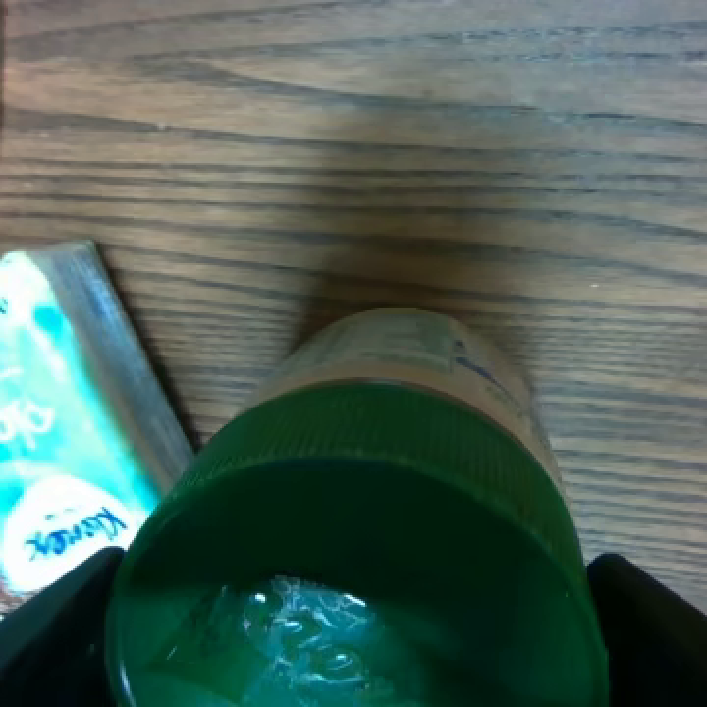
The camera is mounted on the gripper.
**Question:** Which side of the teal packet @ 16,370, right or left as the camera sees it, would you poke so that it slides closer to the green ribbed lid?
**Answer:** left

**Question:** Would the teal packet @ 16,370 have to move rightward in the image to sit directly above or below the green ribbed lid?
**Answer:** yes

